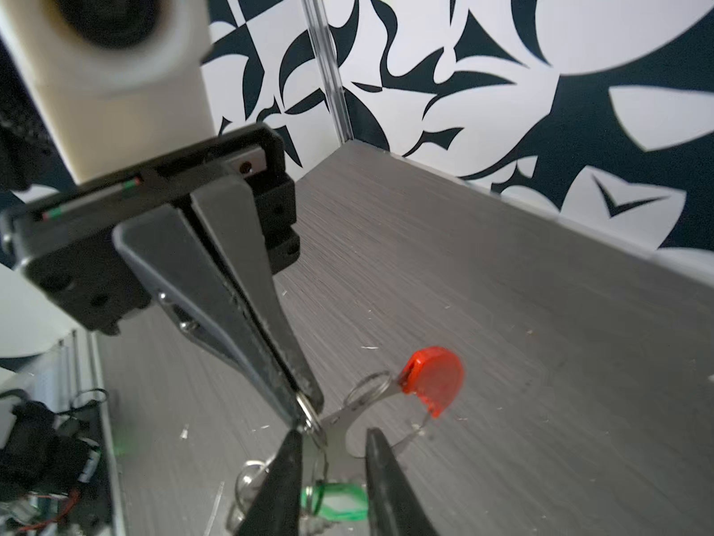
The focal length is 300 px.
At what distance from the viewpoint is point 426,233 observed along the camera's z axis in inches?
21.05

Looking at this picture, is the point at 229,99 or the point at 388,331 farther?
the point at 229,99

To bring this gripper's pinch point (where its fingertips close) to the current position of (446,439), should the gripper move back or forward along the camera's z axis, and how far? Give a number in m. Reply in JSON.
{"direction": "forward", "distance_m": 0.251}

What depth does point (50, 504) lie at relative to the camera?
36.8 centimetres

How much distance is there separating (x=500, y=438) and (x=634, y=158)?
36.1 cm

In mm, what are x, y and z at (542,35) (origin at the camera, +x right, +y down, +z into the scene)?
(230, -271, 395)

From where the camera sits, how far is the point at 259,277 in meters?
0.10

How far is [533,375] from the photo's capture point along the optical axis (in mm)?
366

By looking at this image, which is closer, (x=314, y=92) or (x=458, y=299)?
(x=458, y=299)

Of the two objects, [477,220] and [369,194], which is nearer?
[477,220]

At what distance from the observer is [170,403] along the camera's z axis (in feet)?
1.47

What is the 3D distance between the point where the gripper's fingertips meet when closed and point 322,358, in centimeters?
35.3

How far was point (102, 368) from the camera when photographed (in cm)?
51.7

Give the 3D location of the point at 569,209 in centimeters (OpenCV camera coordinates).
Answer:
(33.1, -8.5, 49.9)

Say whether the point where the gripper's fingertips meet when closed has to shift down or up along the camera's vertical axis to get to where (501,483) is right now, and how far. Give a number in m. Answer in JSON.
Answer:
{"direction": "down", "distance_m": 0.153}

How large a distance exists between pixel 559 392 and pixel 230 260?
39.1 cm

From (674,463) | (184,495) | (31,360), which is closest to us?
(674,463)

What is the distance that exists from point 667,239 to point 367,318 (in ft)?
1.33

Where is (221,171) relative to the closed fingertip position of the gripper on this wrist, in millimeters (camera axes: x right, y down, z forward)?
(-42, -85, 14)

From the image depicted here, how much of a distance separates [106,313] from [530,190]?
58.7 centimetres

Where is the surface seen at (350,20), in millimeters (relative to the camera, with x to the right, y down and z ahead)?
(-14, -455, 593)

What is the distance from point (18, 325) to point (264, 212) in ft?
2.43

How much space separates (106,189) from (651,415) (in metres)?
0.47

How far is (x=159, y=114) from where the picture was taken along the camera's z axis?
94 millimetres

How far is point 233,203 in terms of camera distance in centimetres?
10.3

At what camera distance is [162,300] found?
10.3cm

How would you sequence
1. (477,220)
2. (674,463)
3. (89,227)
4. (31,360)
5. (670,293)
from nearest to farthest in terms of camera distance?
(89,227)
(674,463)
(670,293)
(477,220)
(31,360)
